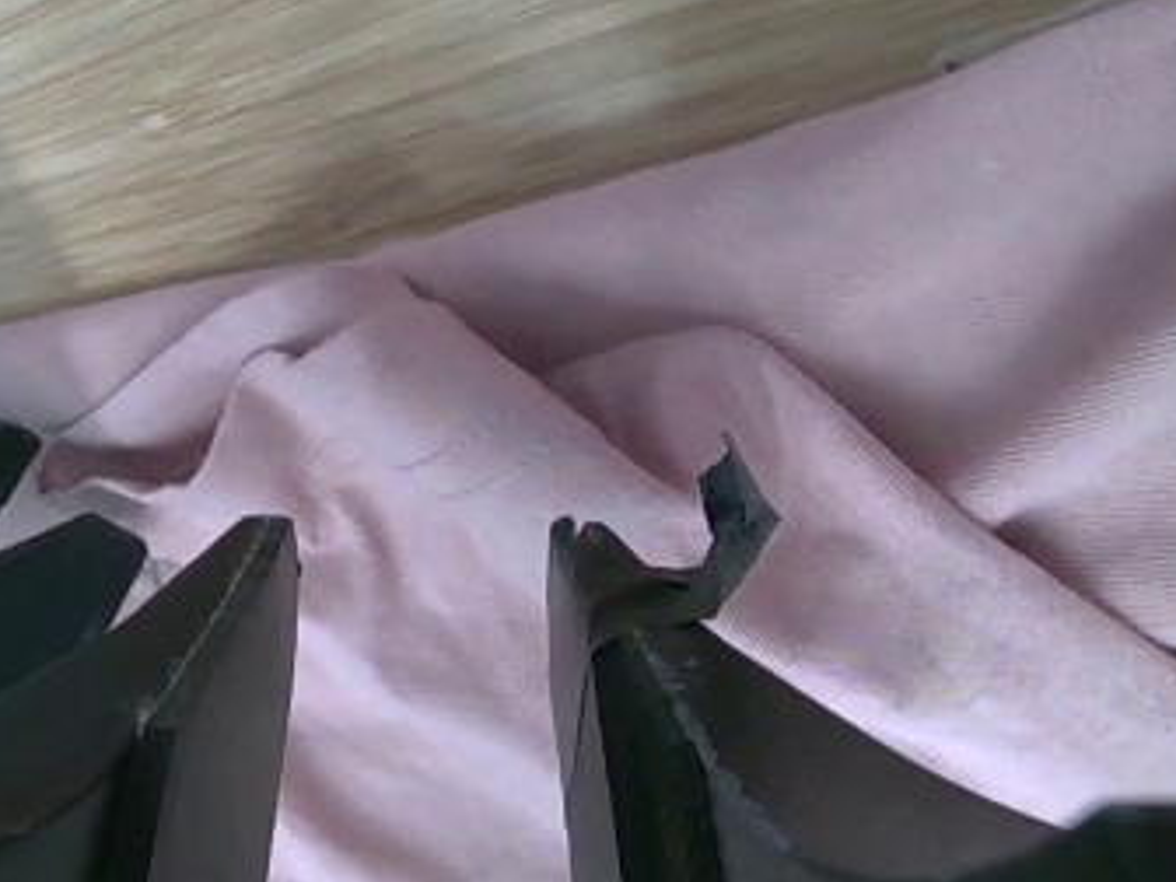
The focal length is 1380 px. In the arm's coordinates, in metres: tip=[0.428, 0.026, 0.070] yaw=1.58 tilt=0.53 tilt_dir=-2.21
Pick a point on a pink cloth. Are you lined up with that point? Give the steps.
Pink cloth: pixel (1125, 355)
Where the gripper would land: (530, 396)
Offset right in the image ~ 0.064 m
Offset up in the image ~ 0.021 m
Image right, in the arm's axes = (cos(yaw), sin(yaw)) = (cos(1.58), sin(1.58)) = (-0.009, 1.000)
Image up, in the arm's axes = (-sin(yaw), cos(yaw)) = (-1.000, -0.009)
Move = offset right * image right + offset up * image up = 0.064 * (-0.009, 1.000) + 0.021 * (-1.000, -0.009) = (-0.022, 0.064) m
New position = tip + move = (0.428, 0.026) + (-0.022, 0.064) = (0.406, 0.090) m
Distance to move = sqrt((-0.022)**2 + 0.064**2) = 0.068 m
Lined up (within 0.02 m)? 0.068 >= 0.02, so no
